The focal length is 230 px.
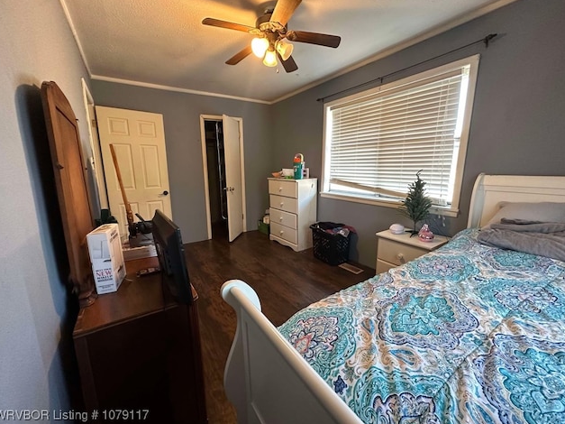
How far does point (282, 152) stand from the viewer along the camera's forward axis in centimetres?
420

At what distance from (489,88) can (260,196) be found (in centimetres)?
344

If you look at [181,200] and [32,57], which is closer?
[32,57]

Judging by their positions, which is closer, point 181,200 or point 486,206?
point 486,206

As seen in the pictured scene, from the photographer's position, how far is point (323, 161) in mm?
3348

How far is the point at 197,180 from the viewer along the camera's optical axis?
3806 mm

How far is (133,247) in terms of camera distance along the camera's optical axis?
153cm

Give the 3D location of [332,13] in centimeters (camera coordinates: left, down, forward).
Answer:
(-39, -154, 178)

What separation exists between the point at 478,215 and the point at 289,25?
2257 millimetres

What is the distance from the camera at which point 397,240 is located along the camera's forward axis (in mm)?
2146

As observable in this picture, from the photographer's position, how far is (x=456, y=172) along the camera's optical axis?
206cm

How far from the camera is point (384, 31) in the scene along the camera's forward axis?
6.66 ft

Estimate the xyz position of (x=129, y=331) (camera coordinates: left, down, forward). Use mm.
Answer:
(609, 474, 908)

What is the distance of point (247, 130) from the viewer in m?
4.16

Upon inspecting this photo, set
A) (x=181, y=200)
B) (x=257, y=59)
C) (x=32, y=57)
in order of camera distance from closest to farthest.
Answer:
(x=32, y=57)
(x=257, y=59)
(x=181, y=200)

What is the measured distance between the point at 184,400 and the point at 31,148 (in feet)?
3.94

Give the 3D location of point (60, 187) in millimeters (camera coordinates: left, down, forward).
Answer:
(779, -87, 798)

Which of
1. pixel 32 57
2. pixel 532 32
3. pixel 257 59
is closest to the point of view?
pixel 32 57

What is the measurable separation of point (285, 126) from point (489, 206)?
3073 mm

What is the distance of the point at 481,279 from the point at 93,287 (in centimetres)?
180

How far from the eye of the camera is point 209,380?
142 cm

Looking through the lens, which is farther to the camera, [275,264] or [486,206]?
[275,264]

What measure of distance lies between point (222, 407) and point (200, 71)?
3293 mm
